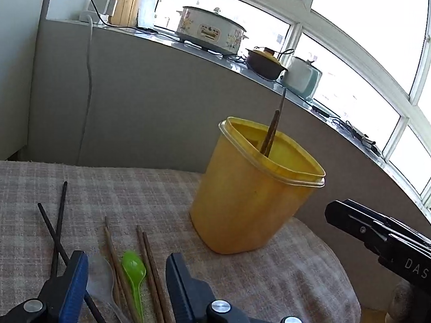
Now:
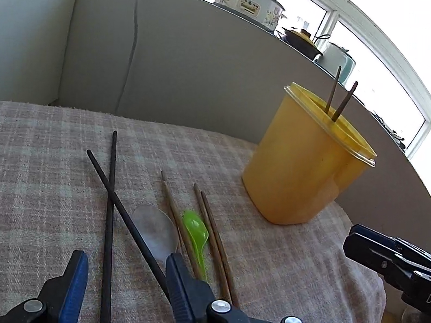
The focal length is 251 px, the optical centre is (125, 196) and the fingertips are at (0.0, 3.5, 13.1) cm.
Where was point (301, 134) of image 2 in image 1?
[235, 169]
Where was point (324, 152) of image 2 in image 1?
[256, 184]
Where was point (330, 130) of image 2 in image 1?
[259, 163]
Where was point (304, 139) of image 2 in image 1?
[238, 173]
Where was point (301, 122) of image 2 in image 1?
[234, 157]
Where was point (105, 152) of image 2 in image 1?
[55, 203]
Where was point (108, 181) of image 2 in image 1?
[55, 230]
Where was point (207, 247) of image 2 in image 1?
[145, 283]
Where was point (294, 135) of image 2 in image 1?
[230, 170]
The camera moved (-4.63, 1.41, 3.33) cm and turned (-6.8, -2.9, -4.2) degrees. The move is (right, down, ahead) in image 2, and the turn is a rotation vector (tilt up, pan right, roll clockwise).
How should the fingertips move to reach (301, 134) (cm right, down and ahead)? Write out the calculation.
Match in image 1: (235, 169)
Lens distortion: too large to triangulate
Estimated depth ~ 19.4 cm
Right of the camera ~ 17.0 cm
Down from the camera ~ -6.0 cm
From the fingertips = (right, down, depth) - fingertips = (17.0, -6.0, 19.4) - (0.0, 3.5, 13.1) = (17.0, -9.5, 6.3) cm
Between the fingers? no
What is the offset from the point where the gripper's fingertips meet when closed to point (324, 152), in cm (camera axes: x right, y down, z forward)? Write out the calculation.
Match in image 1: (256, 184)
Lens distortion: too large to triangulate
Estimated depth ~ 17.6 cm
Right of the camera ~ 18.5 cm
Down from the camera ~ -4.1 cm
From the fingertips = (right, down, depth) - fingertips = (18.5, -4.1, 17.6) - (0.0, 3.5, 13.1) = (18.5, -7.6, 4.5) cm
Between the fingers? no
